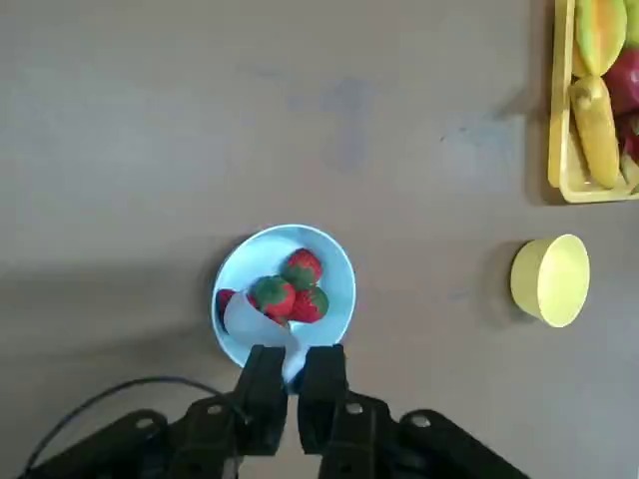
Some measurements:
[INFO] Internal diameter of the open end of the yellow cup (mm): 111 millimetres
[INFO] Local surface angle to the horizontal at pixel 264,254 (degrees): 6°
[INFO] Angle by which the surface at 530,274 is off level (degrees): 72°
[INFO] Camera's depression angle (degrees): 61°
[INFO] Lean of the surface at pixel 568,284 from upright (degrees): 50°
